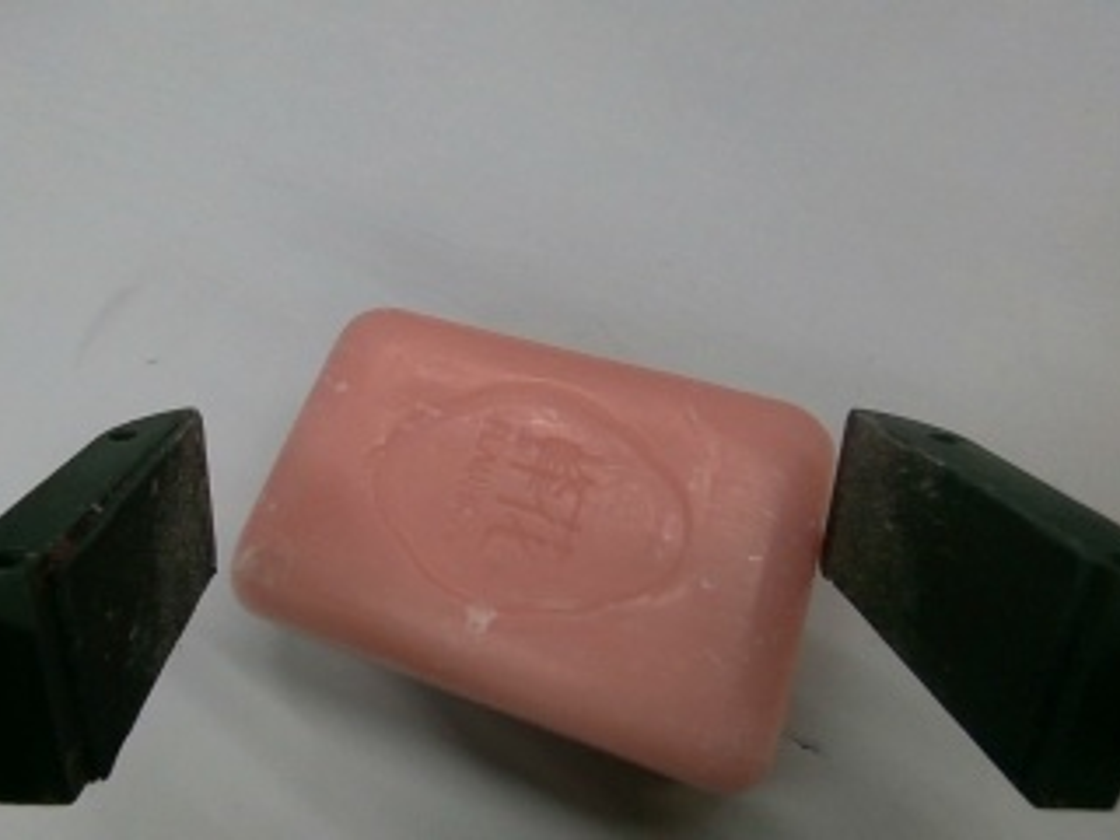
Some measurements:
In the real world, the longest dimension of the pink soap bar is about 3.0 inches.
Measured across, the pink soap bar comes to 2.1 inches.
